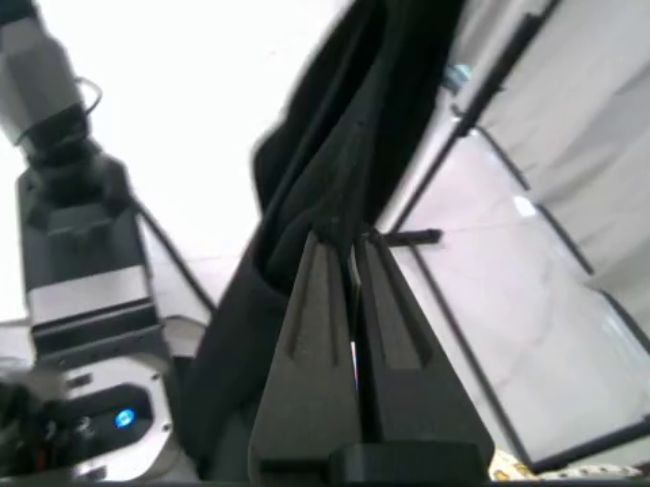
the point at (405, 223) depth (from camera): 1507mm
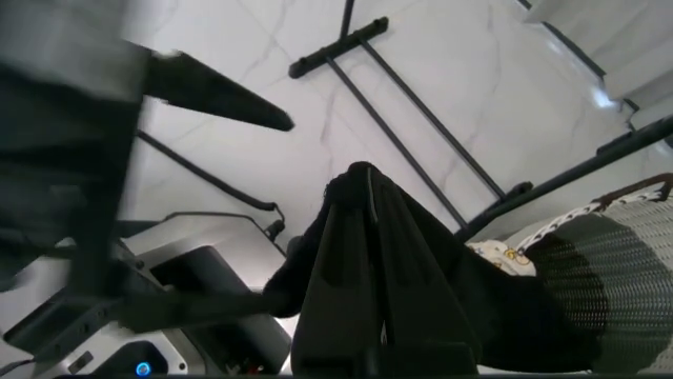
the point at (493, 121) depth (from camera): 1147mm
